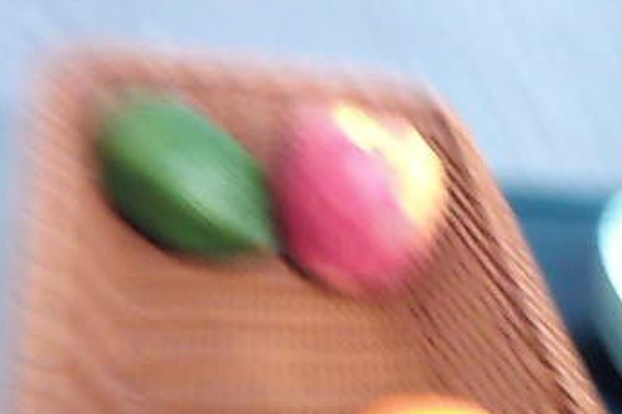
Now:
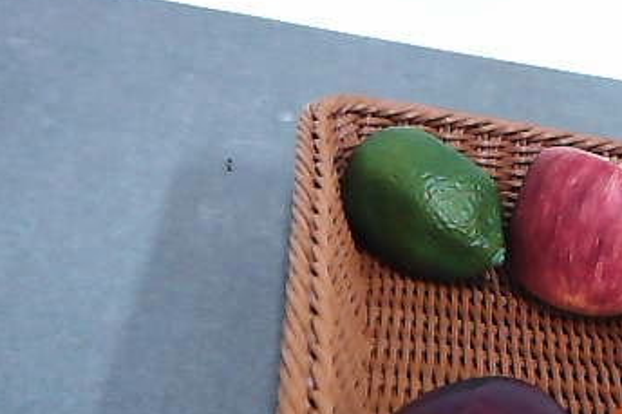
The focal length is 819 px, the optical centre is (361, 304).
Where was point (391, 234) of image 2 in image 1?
[156, 222]
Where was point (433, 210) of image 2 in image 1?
[195, 203]
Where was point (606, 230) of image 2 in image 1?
[367, 225]
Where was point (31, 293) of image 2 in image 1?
out of view
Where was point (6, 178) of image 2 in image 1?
out of view
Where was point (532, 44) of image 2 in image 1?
out of view
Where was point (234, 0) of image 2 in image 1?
out of view
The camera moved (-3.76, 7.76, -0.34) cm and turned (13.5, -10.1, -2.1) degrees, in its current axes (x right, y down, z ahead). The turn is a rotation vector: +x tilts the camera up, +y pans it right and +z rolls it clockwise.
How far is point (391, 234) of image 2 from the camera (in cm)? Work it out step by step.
In image 1: (156, 222)
Lens distortion: small
With the camera's turn undone = (156, 222) rotated by (-13.5, 10.1, 2.1) degrees = (304, 411)
Parallax in y = 411 - 234 = 177 px
Pixels from centre = 411 - 304 = 107 px
Depth = (focal length * move down - pixels from centre * move ahead) / parallax = (819 * 7.76 - 107 * (-0.34)) / 177 = (6355.44 - (-36.38)) / 177 = 6391.82 / 177 = 36.1 cm
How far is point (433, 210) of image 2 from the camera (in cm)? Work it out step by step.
In image 1: (195, 203)
Lens distortion: small
With the camera's turn undone = (195, 203) rotated by (-13.5, 10.1, 2.1) degrees = (343, 394)
Parallax in y = 394 - 210 = 184 px
Pixels from centre = 394 - 304 = 90 px
Depth = (focal length * move down - pixels from centre * move ahead) / parallax = (819 * 7.76 - 90 * (-0.34)) / 184 = (6355.44 - (-30.6)) / 184 = 6386.04 / 184 = 34.7 cm
